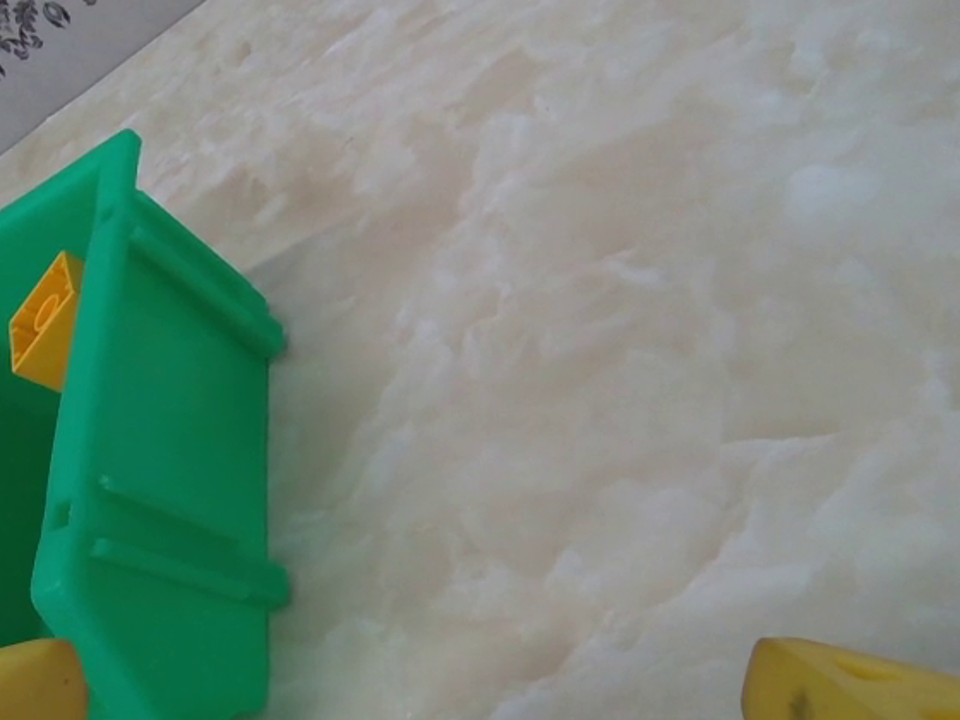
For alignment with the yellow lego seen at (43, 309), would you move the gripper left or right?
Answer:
left
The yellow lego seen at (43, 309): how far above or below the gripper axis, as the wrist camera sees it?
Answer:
A correction of 11 mm up.
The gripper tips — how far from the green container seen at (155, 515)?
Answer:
Close to 90 mm.
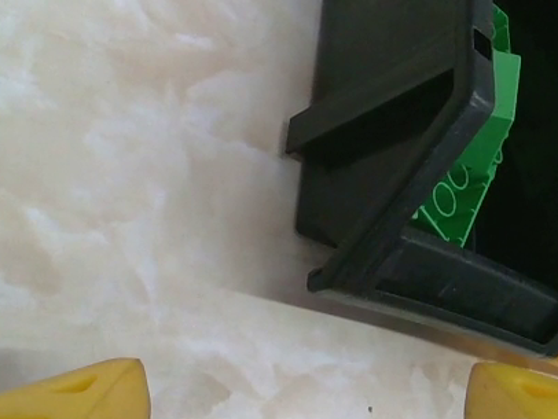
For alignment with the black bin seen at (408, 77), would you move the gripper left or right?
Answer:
right
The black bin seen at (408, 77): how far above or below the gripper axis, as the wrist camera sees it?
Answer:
A correction of 36 mm up.
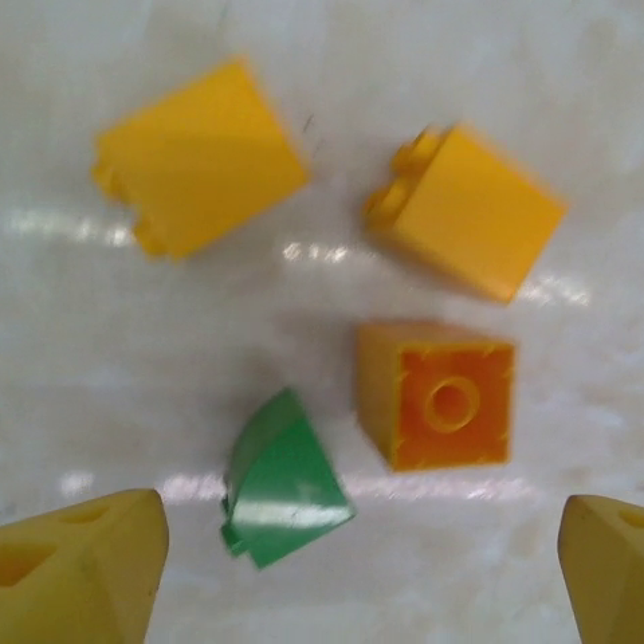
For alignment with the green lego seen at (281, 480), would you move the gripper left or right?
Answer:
left
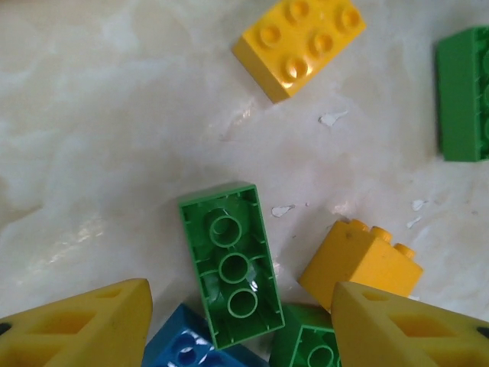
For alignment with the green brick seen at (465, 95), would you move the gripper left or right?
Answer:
right
